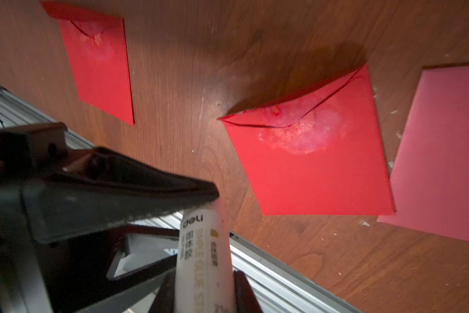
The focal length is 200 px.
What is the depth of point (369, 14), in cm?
11.5
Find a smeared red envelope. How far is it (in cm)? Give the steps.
Location: (313, 166)
Opposite edges: (293, 93), (337, 214)
Apparent size = √((337 - 293)² + (214 - 93)²) = 129 px
True size ≈ 11.2 cm
Distance from the camera = focal length · true size / apparent size = 200 · 11.2 / 129 = 17.4 cm
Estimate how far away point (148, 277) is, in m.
0.103
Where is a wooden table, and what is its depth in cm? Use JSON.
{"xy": [210, 36], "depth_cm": 16.2}
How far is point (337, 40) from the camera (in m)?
0.127
